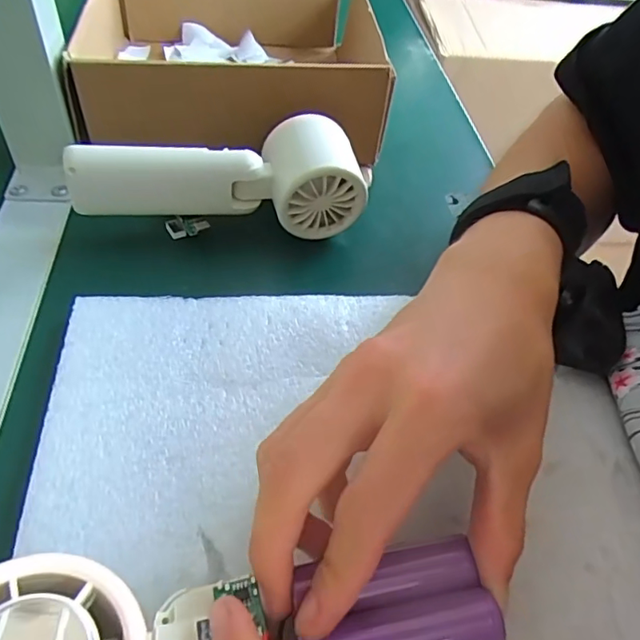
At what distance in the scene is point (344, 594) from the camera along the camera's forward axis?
0.155 metres

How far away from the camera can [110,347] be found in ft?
0.836

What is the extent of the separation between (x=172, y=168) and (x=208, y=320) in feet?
0.297

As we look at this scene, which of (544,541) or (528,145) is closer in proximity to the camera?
(544,541)

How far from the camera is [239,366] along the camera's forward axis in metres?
0.258

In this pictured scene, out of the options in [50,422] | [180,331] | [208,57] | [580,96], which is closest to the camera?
[50,422]

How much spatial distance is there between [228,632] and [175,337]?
147 mm

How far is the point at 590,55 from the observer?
0.304m

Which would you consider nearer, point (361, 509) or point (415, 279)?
point (361, 509)

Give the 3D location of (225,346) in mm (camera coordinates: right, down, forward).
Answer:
(-47, 13, 264)

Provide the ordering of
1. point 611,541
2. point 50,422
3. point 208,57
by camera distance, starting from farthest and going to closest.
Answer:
point 208,57
point 50,422
point 611,541

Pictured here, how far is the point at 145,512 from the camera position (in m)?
0.210

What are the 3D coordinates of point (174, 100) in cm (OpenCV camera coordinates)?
(-9.2, -14.0, 33.9)

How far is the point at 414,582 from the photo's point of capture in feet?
0.595

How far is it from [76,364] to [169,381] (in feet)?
0.145

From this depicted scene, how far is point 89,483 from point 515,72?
82.4 cm

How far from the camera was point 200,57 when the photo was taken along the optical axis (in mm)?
470

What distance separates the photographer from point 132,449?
0.225 meters

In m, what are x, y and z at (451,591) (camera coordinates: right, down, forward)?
(0.044, 0.090, 0.180)

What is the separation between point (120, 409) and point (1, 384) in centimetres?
6.5

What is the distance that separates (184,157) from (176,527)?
19.1 centimetres

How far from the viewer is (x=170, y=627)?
161mm

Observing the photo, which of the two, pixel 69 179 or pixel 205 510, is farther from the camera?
pixel 69 179
